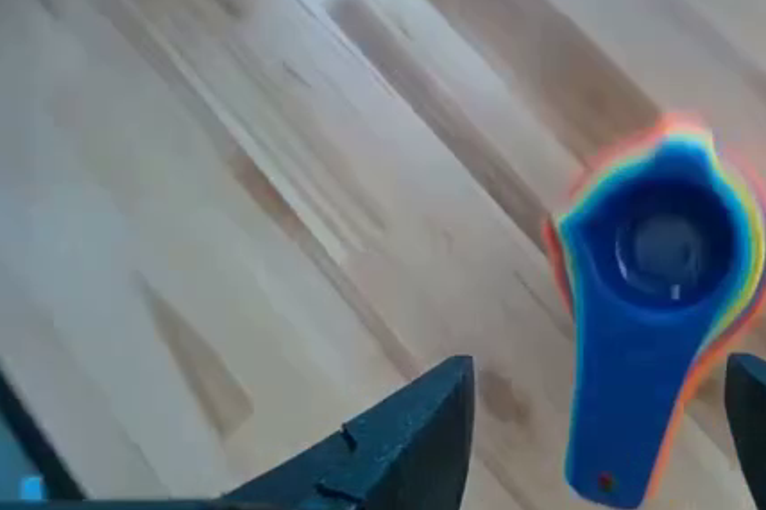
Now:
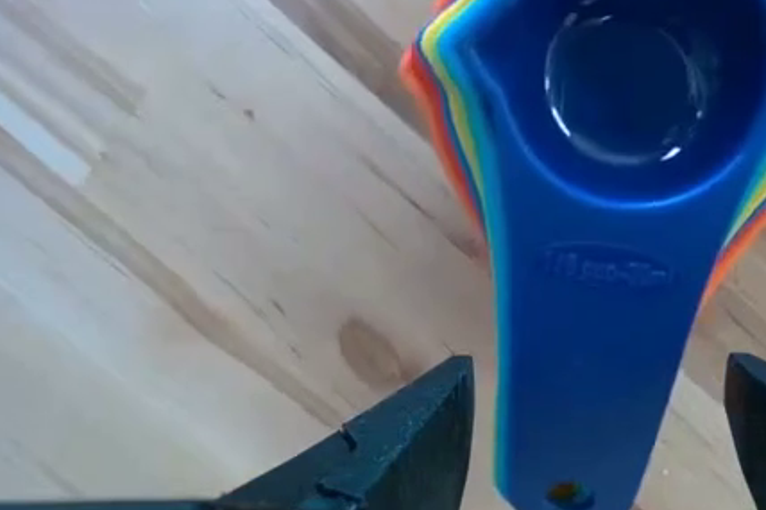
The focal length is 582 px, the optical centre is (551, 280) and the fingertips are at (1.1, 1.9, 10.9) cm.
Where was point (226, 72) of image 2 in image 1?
[438, 210]
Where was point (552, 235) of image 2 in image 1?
[609, 326]
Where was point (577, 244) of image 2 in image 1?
[622, 332]
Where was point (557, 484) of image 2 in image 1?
[601, 476]
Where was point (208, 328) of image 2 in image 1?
[402, 365]
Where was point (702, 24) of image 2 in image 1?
[700, 226]
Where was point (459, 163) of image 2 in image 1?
[565, 282]
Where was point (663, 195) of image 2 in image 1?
[671, 311]
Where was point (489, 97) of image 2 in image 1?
[583, 254]
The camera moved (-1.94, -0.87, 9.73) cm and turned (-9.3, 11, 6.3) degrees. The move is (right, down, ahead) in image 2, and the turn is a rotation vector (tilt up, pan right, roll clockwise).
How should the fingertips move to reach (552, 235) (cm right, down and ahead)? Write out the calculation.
Match in image 1: (609, 326)
Lens distortion: small
Corrected for the turn = (609, 326) rotated by (9.3, -11, -6.3) degrees = (496, 231)
Disparity in x = 496 - 552 = -56 px
Pixels from centre = 496 - 551 = -55 px
Depth = (focal length * move right - pixels from centre * move ahead) / disparity = (582 * (-1.94) - (-55) * 9.73) / (-56) = (-1129.08 - (-535.15)) / (-56) = -593.93 / (-56) = 10.6 cm
Right of the camera = (x - centre x) * depth / focal length = (552 - 551) * 10.6 / 582 = 0.0 cm
Down from the camera = (y - centre y) * depth / focal length = (235 - 280) * 10.6 / 582 = -0.8 cm
Offset = (right, down, depth) - fingertips = (0.0, -0.8, 10.6) - (1.1, 1.9, 10.9) = (-1.1, -2.7, -0.3) cm
Between the fingers? no
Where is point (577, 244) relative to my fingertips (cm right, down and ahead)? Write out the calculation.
Match in image 1: (622, 332)
Lens distortion: small
Corrected for the turn = (622, 332) rotated by (9.3, -11, -6.3) degrees = (510, 235)
Disparity in x = 510 - 577 = -67 px
Pixels from centre = 510 - 551 = -41 px
Depth = (focal length * move right - pixels from centre * move ahead) / disparity = (582 * (-1.94) - (-41) * 9.73) / (-67) = (-1129.08 - (-398.93)) / (-67) = -730.15 / (-67) = 10.9 cm
Right of the camera = (x - centre x) * depth / focal length = (577 - 551) * 10.9 / 582 = 0.5 cm
Down from the camera = (y - centre y) * depth / focal length = (244 - 280) * 10.9 / 582 = -0.7 cm
Offset = (right, down, depth) - fingertips = (0.5, -0.7, 10.9) - (1.1, 1.9, 10.9) = (-0.6, -2.6, 0.0) cm
Between the fingers? no
